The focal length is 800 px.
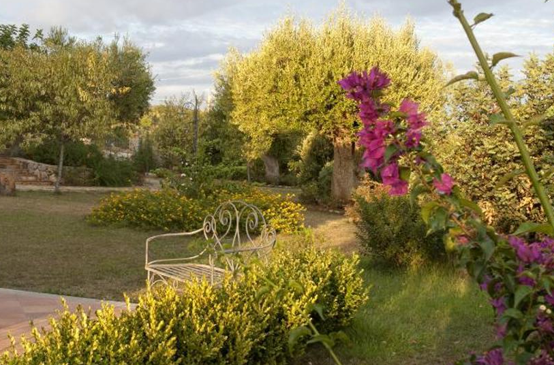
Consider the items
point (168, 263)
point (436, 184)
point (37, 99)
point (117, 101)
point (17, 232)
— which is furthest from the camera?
point (117, 101)

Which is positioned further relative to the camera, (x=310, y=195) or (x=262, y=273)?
(x=310, y=195)

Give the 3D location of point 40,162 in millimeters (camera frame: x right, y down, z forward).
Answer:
(-7077, -595, 23391)

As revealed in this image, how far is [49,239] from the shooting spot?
37.7 ft

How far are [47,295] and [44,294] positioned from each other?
0.63 feet

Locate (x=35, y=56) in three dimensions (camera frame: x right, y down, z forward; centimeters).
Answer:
(-685, -354, 2214)

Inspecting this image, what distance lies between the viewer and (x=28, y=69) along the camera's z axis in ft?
69.9

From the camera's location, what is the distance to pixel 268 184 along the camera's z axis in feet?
80.9

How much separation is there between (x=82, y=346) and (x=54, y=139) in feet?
64.3

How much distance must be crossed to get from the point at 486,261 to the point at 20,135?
23.8m

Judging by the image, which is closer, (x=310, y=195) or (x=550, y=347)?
(x=550, y=347)

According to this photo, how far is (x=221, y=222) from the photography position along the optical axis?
7.79m

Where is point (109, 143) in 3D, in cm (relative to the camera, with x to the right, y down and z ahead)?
(-580, -134, 2714)

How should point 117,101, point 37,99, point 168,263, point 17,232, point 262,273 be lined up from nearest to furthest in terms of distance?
point 262,273
point 168,263
point 17,232
point 37,99
point 117,101

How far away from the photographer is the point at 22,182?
71.6 feet

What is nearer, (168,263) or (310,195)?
(168,263)

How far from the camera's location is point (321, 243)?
11.8 m

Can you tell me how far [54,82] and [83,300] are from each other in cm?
1558

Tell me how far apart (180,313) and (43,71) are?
18.3 metres

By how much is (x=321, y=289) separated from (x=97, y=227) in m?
8.47

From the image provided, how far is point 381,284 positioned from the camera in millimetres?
8035

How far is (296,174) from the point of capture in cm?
2325

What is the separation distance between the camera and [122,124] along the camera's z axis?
23.0 meters
